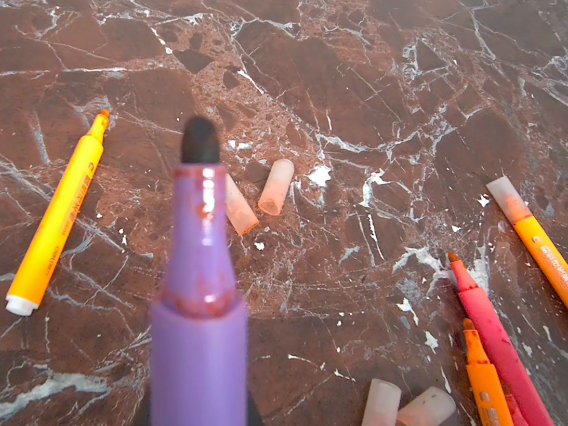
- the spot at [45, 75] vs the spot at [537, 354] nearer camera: the spot at [45, 75]
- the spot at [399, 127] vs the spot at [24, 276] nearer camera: the spot at [24, 276]
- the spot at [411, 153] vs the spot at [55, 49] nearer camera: the spot at [55, 49]
